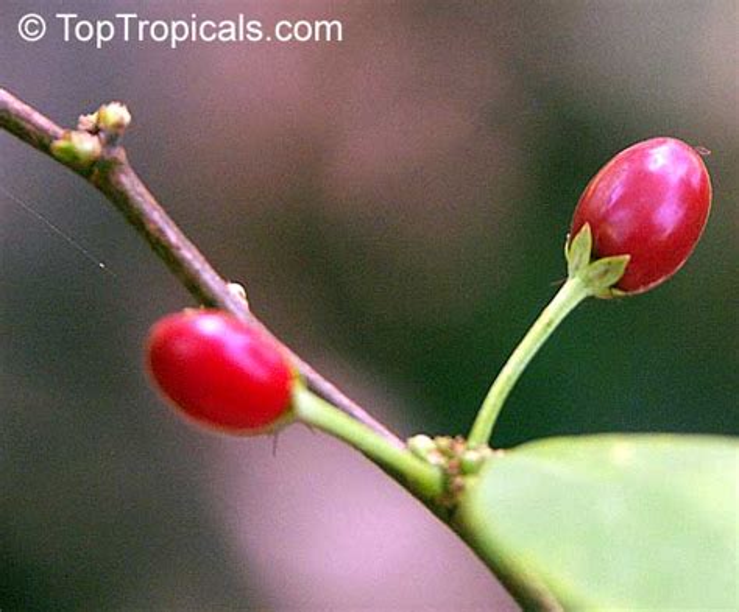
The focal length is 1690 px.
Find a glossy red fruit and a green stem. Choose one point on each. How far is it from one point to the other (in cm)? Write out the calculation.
Glossy red fruit: pixel (647, 209), depth ≈ 9.7 cm
Green stem: pixel (524, 357), depth ≈ 9.3 cm
Offset across the image ≈ 1.1 cm
Depth offset = 9.7 - 9.3 = 0.4 cm
Straight-line distance = sqrt(offset across the image^2 + depth offset^2) = sqrt(1.1^2 + 0.4^2) = 1.2 cm
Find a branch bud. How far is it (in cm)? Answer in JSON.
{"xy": [77, 150], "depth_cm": 9.3}
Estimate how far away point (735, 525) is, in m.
0.073
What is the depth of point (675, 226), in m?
0.098
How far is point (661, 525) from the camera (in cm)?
7.2
